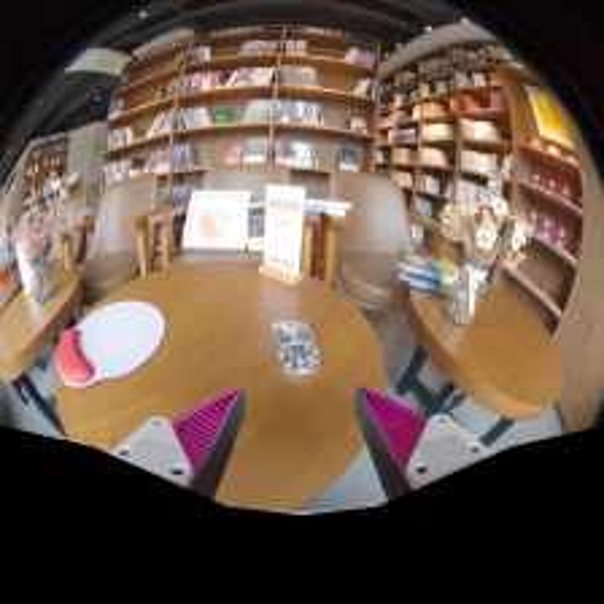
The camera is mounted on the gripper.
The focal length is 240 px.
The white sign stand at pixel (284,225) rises 205 mm from the work surface.
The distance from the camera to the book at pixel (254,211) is 1015 mm.
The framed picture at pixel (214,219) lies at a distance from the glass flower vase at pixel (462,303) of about 1019 mm.
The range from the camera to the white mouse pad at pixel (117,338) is 315 mm.
